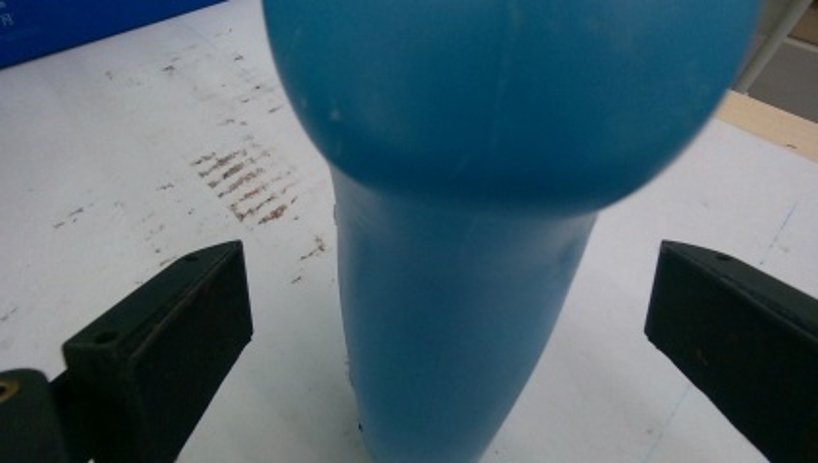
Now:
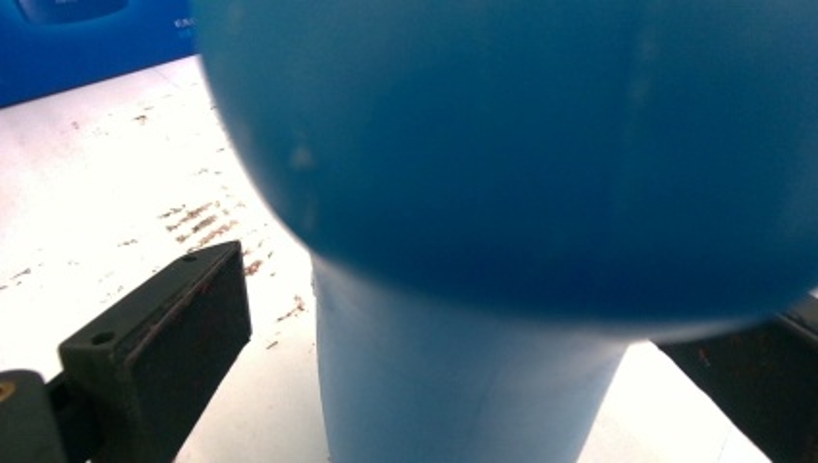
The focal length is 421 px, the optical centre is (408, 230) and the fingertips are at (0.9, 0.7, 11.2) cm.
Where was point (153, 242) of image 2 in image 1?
[187, 186]
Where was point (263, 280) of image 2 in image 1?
[287, 224]
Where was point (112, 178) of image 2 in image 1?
[147, 127]
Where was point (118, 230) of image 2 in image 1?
[155, 175]
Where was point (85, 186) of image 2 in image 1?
[123, 134]
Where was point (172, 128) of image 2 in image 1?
[199, 78]
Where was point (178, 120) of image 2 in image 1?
[204, 71]
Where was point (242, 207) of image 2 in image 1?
[266, 156]
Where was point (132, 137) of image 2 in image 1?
[163, 87]
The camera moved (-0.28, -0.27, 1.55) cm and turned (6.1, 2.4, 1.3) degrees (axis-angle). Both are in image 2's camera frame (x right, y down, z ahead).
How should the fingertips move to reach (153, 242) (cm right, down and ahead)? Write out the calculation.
Same point in image 1: (187, 186)
Lens distortion: small
With the camera's turn undone = (187, 186) rotated by (-6.1, -2.4, -1.3) degrees = (165, 236)
Parallax in x = 165 - 153 = 12 px
Pixels from centre = 165 - 408 = -243 px
Depth = (focal length · move right - pixels from centre · move ahead) / parallax = (421 · (-0.28) - (-243) · 1.55) / 12 = (-117.88 - (-376.65)) / 12 = 258.77 / 12 = 21.6 cm
Right of the camera = (x - centre x) · depth / focal length = (153 - 408) · 21.6 / 421 = -13.1 cm
Down from the camera = (y - centre y) · depth / focal length = (242 - 230) · 21.6 / 421 = 0.6 cm
From the fingertips = (right, down, depth) - fingertips = (-13.1, 0.6, 21.6) - (0.9, 0.7, 11.2) = (-14.0, -0.1, 10.4) cm
Between the fingers? no
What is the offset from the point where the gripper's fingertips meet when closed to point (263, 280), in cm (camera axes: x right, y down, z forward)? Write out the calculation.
Same point in image 1: (287, 224)
Lens distortion: small
With the camera's turn undone = (287, 224) rotated by (-6.1, -2.4, -1.3) degrees = (267, 272)
Parallax in y = 272 - 280 = -8 px, too small to triangulate
Estimated depth ≈ 19.5 cm
Right of the camera = (x - centre x) · depth / focal length = (263 - 408) · 19.5 / 421 = -6.7 cm
Down from the camera = (y - centre y) · depth / focal length = (280 - 230) · 19.5 / 421 = 2.3 cm
From the fingertips = (right, down, depth) - fingertips = (-6.7, 2.3, 19.5) - (0.9, 0.7, 11.2) = (-7.6, 1.6, 8.3) cm
Between the fingers? no
